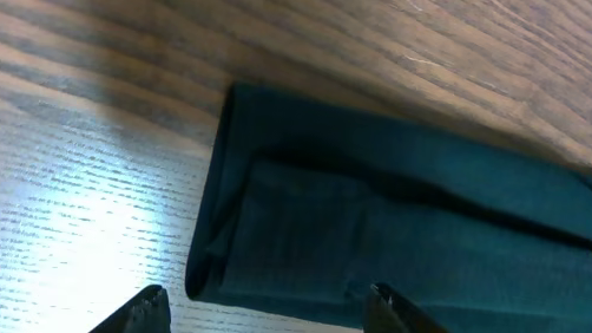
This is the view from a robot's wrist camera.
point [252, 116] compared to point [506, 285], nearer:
point [252, 116]
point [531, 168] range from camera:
21.8 cm
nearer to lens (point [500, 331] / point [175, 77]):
point [175, 77]
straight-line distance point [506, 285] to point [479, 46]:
12.8 cm
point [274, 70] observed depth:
16.2 cm
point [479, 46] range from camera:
19.5 cm
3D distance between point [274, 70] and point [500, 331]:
20.4 cm
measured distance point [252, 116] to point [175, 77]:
3.5 cm
